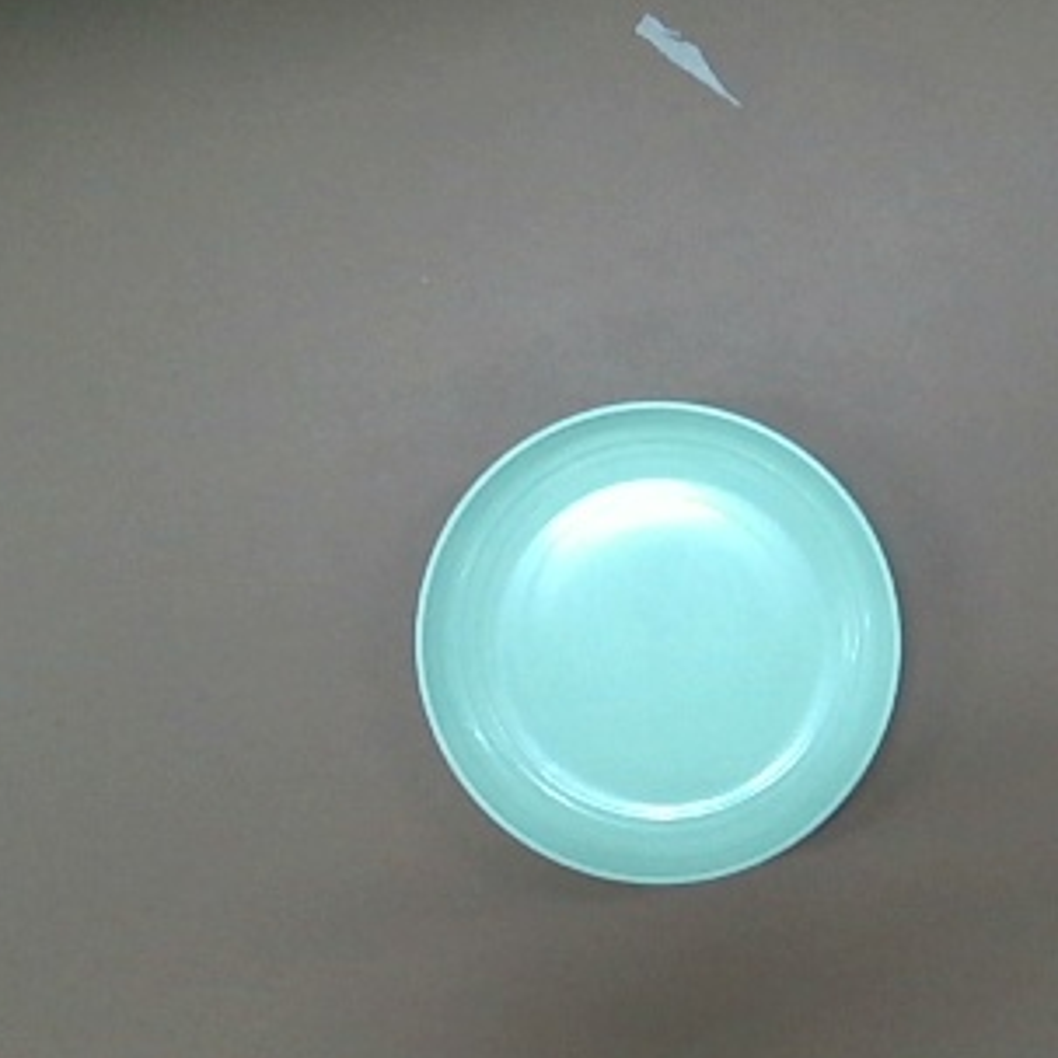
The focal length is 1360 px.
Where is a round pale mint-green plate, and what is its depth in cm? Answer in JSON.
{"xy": [658, 637], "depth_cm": 56.8}
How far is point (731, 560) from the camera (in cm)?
56.4
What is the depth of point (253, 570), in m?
0.582
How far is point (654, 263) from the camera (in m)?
0.568
